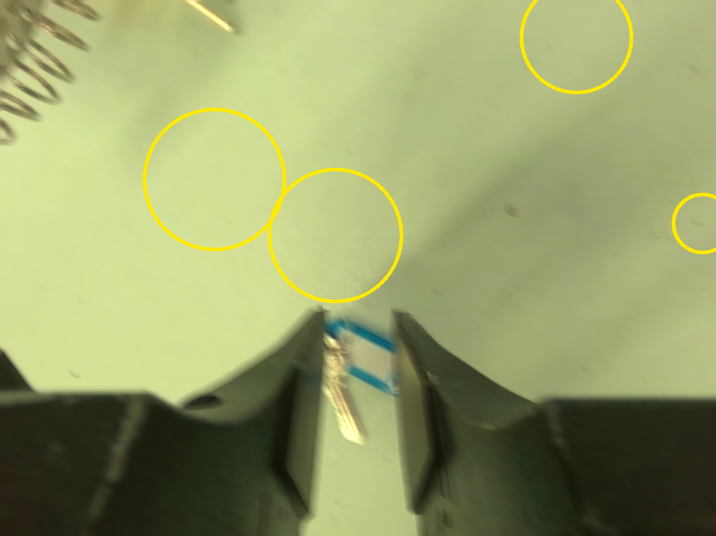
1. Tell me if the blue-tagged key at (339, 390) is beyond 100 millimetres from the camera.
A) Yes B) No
A
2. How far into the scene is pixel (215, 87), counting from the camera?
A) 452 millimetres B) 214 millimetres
B
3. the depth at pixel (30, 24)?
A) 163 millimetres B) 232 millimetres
A
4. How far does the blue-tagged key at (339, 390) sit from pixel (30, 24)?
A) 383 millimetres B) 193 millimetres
B
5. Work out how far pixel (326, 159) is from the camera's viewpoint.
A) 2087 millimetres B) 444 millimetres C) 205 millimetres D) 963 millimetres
C
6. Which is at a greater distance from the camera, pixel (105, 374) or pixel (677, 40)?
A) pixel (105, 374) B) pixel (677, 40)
A
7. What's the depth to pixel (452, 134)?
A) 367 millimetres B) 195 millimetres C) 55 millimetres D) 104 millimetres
B
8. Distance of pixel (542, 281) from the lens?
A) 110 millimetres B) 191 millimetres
B
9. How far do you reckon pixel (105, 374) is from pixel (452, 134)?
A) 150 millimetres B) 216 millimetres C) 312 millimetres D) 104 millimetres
B
